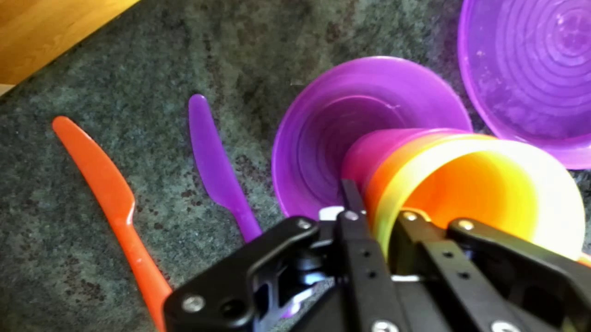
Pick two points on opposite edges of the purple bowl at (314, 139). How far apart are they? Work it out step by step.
Real size ≈ 11.1 cm
Edges: (272, 171), (441, 78)
Size in the image = √((441 − 272)² + (171 − 78)²) = 193 px
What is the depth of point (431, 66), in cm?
23.4
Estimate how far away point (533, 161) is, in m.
0.131
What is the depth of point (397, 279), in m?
0.095
